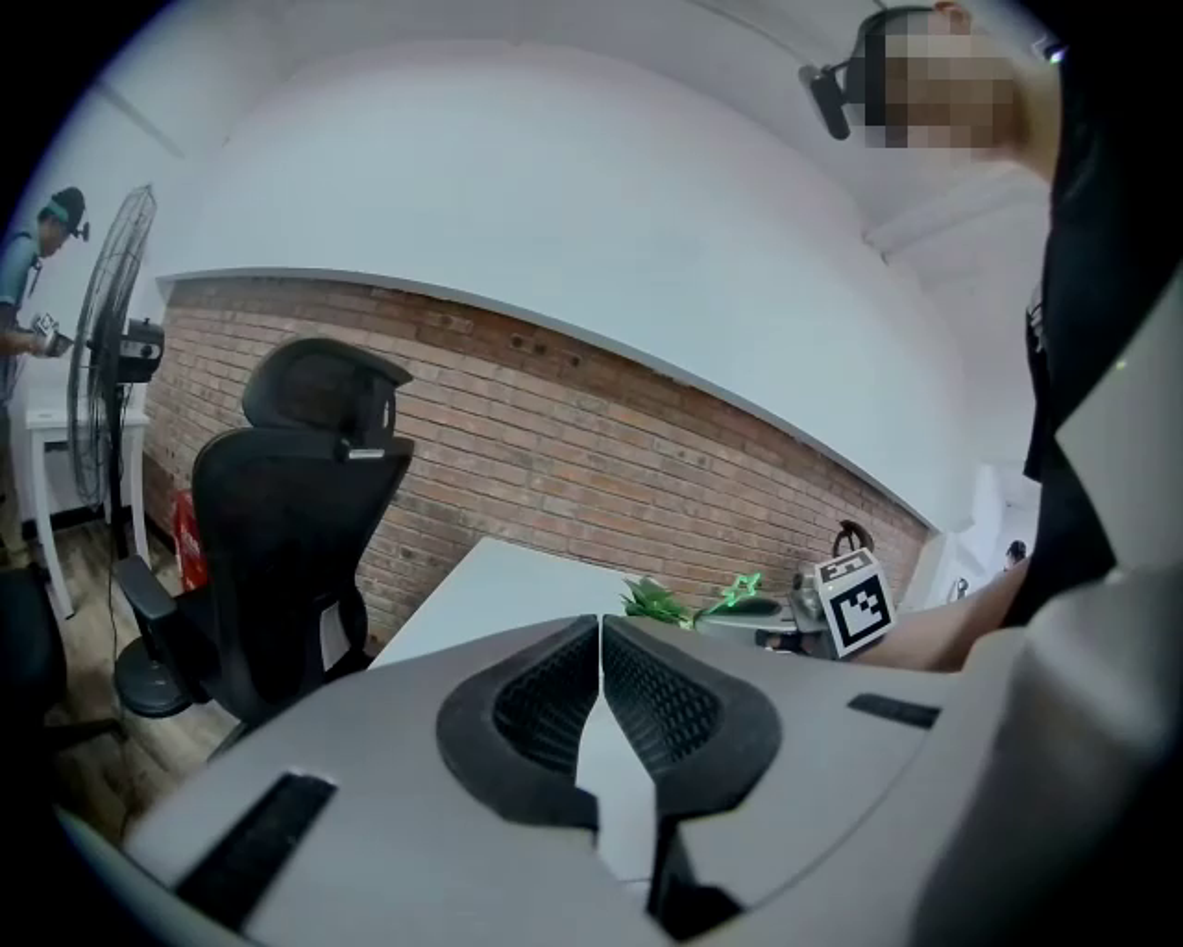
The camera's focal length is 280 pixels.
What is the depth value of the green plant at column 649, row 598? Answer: 0.474 metres
